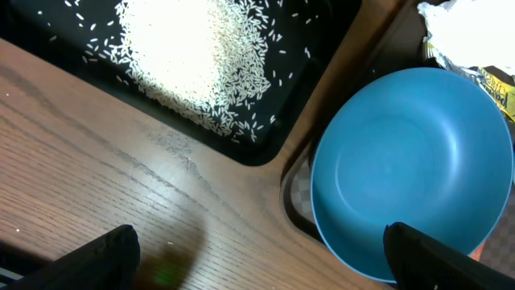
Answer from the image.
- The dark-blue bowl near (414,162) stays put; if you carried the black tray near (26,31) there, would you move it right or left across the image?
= right
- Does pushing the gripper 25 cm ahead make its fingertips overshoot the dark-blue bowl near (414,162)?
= yes
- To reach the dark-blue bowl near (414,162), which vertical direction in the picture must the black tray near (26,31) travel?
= down
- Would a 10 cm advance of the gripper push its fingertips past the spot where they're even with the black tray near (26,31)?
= no
